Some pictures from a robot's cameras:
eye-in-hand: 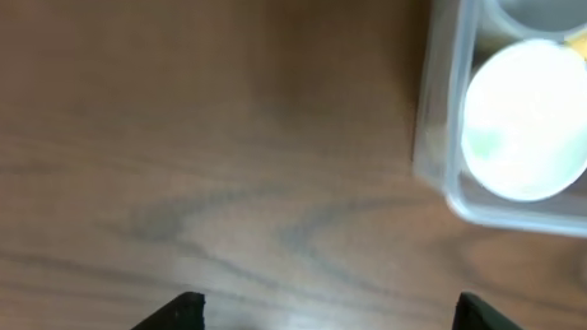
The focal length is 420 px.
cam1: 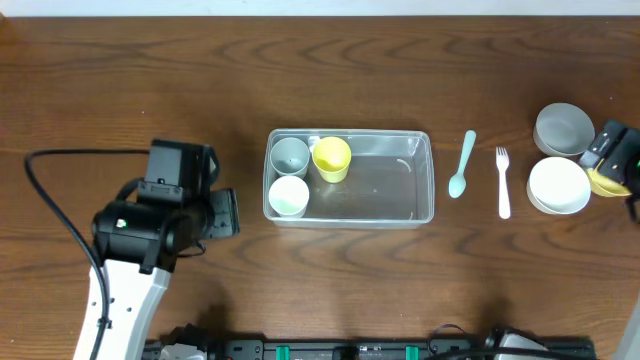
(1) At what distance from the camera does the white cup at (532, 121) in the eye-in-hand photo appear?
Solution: Its depth is about 192 millimetres.
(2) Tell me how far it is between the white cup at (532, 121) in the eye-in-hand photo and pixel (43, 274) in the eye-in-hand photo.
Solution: Close to 309 millimetres.
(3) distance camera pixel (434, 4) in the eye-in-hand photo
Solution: I'd estimate 271 millimetres.
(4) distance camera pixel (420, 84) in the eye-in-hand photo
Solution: About 276 millimetres from the camera.
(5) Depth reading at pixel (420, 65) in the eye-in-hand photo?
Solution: I'd estimate 275 millimetres.
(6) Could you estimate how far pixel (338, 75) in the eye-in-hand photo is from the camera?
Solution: I'd say 275 millimetres.
